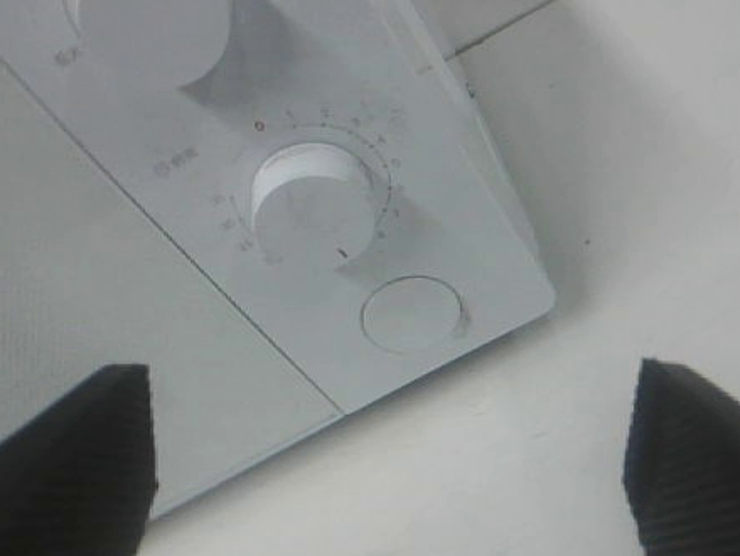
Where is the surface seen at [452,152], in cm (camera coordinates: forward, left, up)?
(25.7, -2.6, 3.9)

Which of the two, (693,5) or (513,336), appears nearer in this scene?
(513,336)

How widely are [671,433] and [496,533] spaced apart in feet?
0.604

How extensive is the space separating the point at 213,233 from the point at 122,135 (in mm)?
43

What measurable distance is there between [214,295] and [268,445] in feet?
0.255

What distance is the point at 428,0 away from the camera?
58.5 centimetres

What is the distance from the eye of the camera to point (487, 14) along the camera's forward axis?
52.7 cm

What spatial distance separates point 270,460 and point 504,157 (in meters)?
0.181

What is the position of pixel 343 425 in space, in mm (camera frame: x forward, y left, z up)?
(350, 11, -60)

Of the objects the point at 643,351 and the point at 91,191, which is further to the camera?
the point at 643,351

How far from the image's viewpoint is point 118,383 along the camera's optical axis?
0.109 meters

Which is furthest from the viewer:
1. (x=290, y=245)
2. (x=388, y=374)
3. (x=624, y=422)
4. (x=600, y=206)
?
(x=600, y=206)

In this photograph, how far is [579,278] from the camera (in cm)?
33.2

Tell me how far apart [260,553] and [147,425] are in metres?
0.224

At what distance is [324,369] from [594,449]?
9.7cm

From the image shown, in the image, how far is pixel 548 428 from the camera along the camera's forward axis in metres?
0.294

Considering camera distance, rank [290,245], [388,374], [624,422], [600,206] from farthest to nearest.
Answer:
[600,206] → [388,374] → [624,422] → [290,245]

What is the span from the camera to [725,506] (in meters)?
0.094

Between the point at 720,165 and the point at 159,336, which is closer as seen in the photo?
the point at 159,336

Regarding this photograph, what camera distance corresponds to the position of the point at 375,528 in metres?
0.308

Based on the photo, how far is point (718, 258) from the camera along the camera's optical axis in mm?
302

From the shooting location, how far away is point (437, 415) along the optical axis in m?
0.326

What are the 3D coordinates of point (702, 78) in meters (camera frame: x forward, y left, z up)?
(0.377, -0.152, 0.091)
